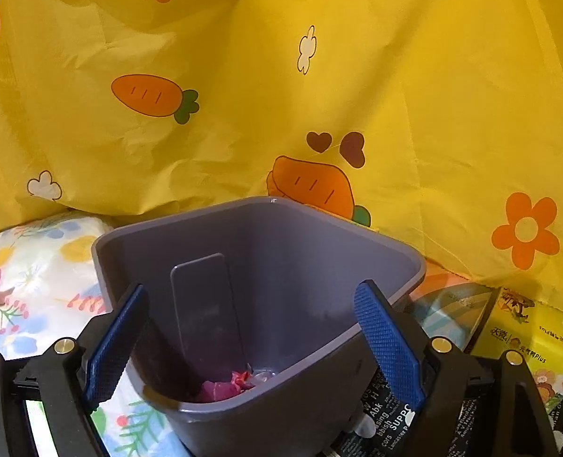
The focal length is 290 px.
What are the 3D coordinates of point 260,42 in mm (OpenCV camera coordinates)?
(-29, -312, 417)

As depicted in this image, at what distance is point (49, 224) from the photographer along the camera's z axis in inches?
15.43

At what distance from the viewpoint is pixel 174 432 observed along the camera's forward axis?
0.515 ft

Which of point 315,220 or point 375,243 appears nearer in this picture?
point 375,243

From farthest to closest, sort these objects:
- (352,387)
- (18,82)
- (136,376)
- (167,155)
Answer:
(167,155)
(18,82)
(352,387)
(136,376)

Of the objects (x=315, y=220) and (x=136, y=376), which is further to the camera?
(x=315, y=220)

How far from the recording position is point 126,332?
0.275 feet

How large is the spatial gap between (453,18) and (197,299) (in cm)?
43.1

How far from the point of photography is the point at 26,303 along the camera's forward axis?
0.25 m

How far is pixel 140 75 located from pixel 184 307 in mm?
401

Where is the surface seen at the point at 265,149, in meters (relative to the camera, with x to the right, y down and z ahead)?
(-0.026, -0.139, 0.497)

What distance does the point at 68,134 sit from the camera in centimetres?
38.2

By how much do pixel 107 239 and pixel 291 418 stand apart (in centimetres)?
23.1

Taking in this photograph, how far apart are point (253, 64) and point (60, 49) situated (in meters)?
0.36

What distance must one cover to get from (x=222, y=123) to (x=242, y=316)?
357 millimetres

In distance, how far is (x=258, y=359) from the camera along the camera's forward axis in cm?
42.7

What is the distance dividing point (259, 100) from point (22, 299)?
0.48 meters

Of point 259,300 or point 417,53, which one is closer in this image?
point 417,53

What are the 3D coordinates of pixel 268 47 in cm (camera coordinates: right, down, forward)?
(-1.5, -29.4, 40.8)

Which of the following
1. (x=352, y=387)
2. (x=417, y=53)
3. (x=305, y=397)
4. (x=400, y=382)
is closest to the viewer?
(x=400, y=382)

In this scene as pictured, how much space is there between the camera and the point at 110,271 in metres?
0.24

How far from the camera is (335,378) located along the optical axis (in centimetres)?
16.5

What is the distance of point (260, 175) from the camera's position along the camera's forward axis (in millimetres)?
527
